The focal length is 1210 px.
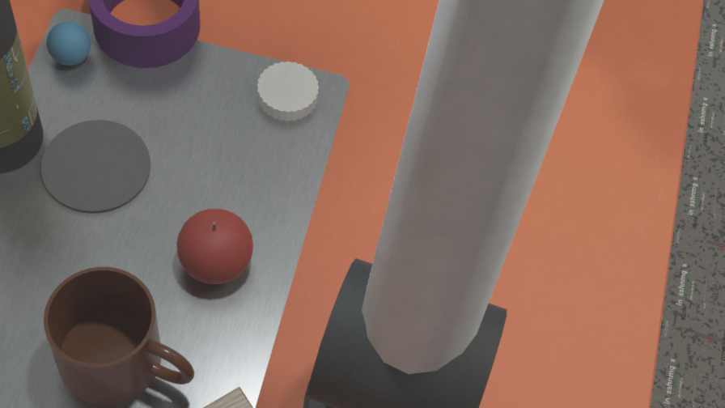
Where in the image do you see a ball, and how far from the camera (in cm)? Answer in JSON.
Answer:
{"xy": [68, 43], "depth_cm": 109.0}

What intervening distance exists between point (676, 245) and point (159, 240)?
1.021 metres

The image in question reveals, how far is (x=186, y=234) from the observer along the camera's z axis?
38.85 inches

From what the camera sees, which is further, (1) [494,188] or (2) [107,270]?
(2) [107,270]

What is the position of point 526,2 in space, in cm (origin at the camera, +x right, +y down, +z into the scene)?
(7.7, -9.5, 56.7)

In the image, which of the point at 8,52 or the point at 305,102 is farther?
the point at 305,102

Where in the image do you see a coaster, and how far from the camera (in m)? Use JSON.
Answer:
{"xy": [95, 166], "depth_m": 1.065}

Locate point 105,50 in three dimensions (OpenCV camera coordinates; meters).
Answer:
(-0.240, -0.143, 1.127)

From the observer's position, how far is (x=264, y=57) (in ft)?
3.758

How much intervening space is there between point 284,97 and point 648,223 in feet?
1.149

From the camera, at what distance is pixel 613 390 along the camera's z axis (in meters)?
1.006

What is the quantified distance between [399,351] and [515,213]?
142mm

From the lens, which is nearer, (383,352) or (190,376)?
(383,352)

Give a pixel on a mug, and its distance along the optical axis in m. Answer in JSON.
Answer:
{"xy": [108, 333], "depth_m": 0.988}

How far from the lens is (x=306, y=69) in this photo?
1.124m

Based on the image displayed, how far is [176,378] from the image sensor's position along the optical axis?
0.946 metres

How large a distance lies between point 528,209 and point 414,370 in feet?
1.090

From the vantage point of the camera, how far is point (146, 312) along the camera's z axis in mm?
968

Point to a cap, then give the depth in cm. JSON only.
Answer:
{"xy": [287, 91], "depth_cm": 111.0}

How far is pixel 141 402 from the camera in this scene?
96.5cm

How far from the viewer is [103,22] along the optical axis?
1090 mm
